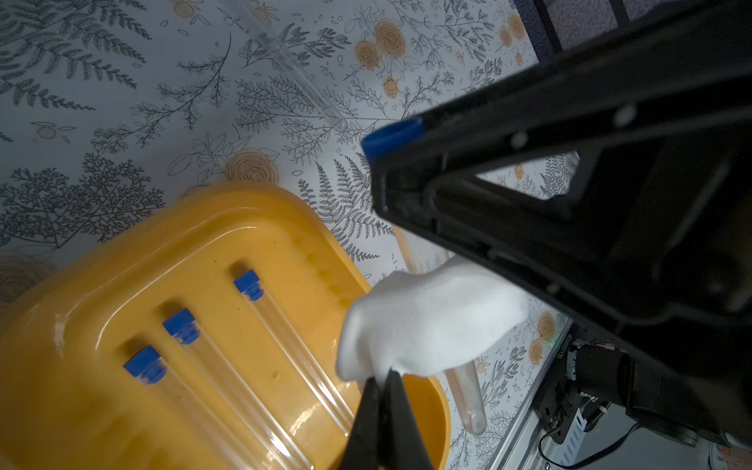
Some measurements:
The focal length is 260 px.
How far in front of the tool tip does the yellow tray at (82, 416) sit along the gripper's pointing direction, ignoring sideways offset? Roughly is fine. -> 2 cm.
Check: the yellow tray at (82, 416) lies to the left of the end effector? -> Yes.
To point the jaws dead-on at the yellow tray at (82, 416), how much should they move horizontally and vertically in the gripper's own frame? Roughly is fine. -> 16 cm left; 6 cm down.
